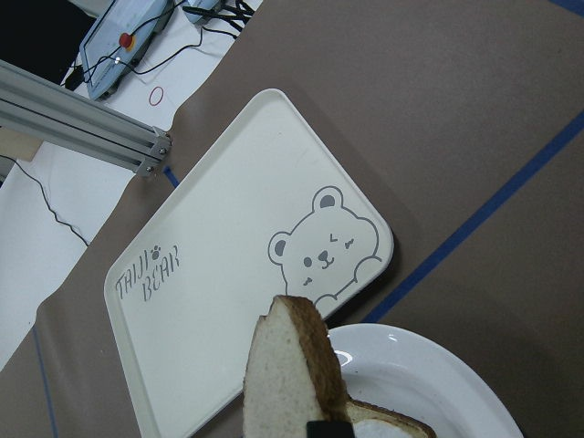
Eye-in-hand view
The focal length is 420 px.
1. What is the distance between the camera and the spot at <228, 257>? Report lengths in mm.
Approximately 481 millimetres.
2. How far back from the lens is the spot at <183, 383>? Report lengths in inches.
Approximately 18.9 inches.
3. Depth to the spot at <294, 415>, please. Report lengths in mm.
Approximately 142 millimetres.
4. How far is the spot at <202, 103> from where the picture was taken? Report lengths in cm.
Approximately 57.5 centimetres.
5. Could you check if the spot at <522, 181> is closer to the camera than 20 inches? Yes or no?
Yes.
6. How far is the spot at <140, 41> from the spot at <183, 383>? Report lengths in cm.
Approximately 72.2 centimetres.
